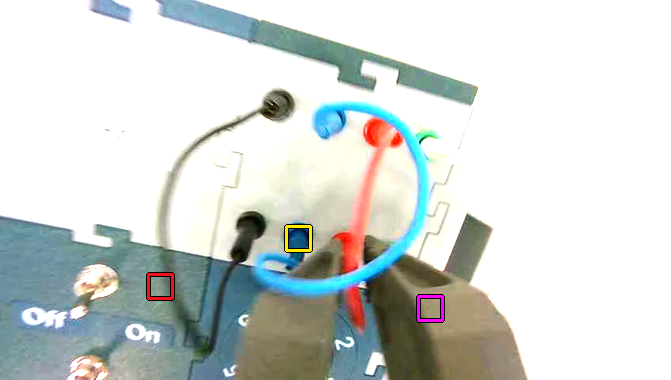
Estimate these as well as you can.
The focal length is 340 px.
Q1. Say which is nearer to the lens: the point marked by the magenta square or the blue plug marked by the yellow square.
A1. The point marked by the magenta square.

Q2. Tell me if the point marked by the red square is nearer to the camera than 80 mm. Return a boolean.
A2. False

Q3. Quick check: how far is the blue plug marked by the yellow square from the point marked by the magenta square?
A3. ~91 mm.

